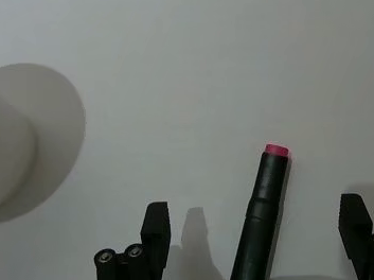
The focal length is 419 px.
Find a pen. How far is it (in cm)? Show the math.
Location: (264, 211)
Edge pixels: (245, 220), (279, 229)
Size in the image = sqrt((279 - 245)^2 + (229 - 220)^2) = 35 px
True size: about 1.8 cm
Distance from the camera = focal length * true size / size in the image = 419 * 1.8 / 35 = 21.5 cm
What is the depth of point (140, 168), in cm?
23.4
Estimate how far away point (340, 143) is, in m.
0.231
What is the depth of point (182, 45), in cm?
26.2
